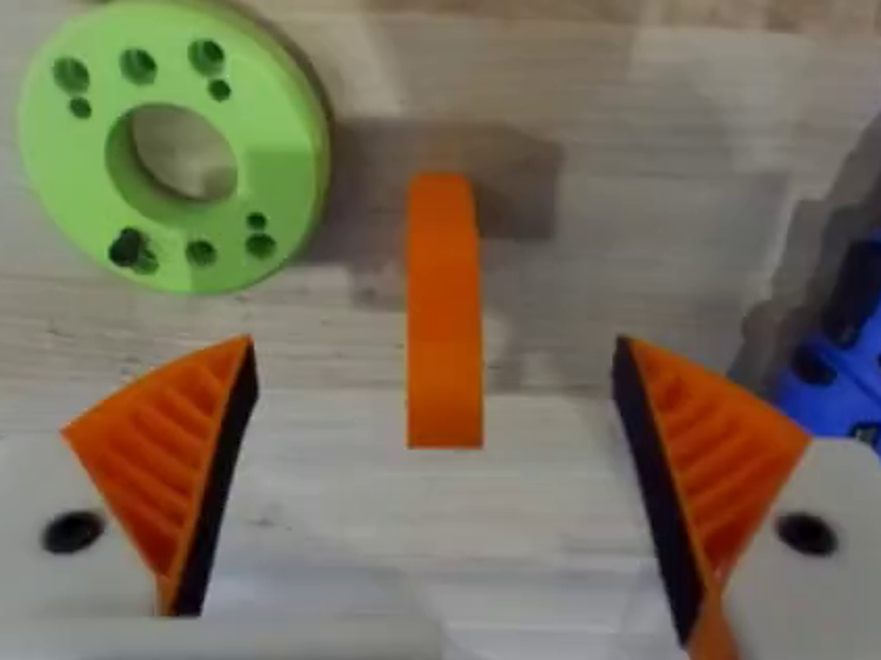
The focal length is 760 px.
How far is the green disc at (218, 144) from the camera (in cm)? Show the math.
Physical size: about 8.8 cm
Endpoints: (21, 144), (328, 144)
Size in pixels = 328 - 21 = 307 px
Depth = focal length * physical size / size in pixels = 760 * 8.8 / 307 = 21.8 cm
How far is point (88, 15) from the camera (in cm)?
20.1
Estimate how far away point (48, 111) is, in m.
0.213
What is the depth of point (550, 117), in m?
0.236
